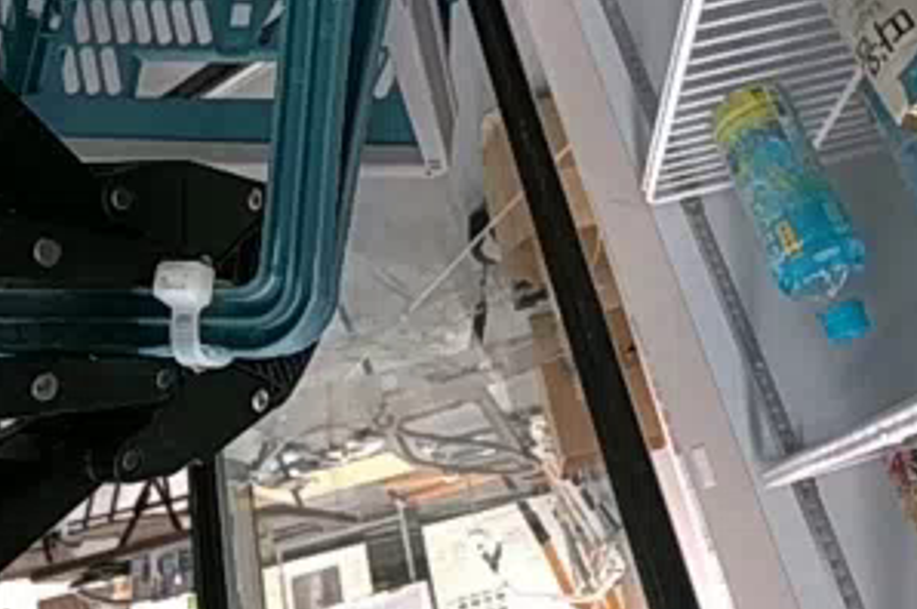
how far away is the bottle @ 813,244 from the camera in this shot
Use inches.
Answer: Approx. 18.0 inches
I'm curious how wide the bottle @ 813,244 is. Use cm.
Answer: Approx. 6.0 centimetres
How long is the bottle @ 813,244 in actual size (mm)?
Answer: Approx. 201 millimetres
